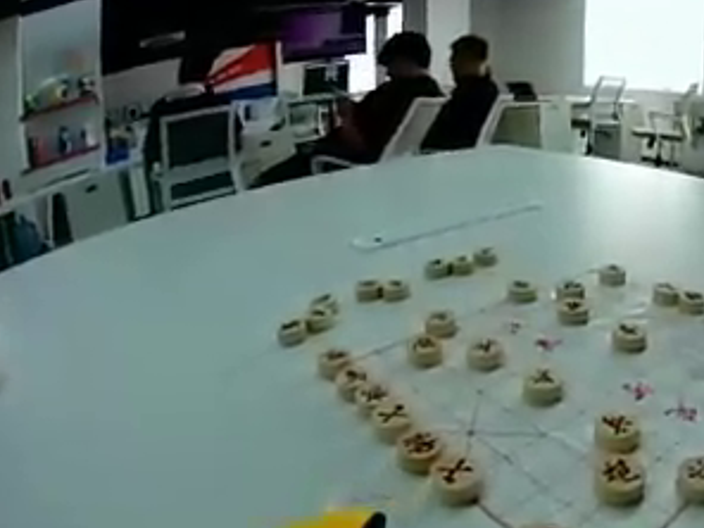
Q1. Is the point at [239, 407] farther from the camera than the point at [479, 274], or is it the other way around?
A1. The point at [479, 274].

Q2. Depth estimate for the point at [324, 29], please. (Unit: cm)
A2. 313 cm.

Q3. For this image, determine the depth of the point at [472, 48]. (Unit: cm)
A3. 251 cm.

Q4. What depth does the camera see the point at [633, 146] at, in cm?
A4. 402 cm.

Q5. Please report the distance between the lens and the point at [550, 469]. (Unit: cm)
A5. 23 cm.

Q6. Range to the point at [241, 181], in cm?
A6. 285 cm.

